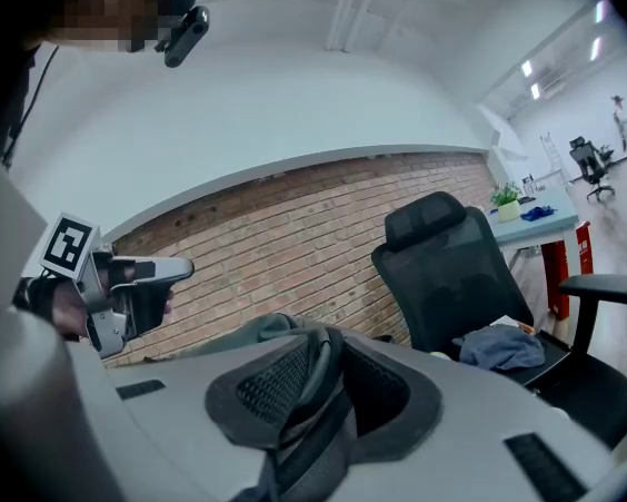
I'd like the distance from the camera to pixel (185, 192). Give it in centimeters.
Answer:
Close to 62.3 cm.
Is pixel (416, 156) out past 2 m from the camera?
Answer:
No
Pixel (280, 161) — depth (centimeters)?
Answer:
Estimated at 73.3 cm.
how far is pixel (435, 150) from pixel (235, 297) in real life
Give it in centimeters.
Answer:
Close to 176.4 cm.
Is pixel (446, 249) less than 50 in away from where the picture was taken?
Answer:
Yes
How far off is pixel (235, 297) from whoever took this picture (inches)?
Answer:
Its depth is about 27.5 in.
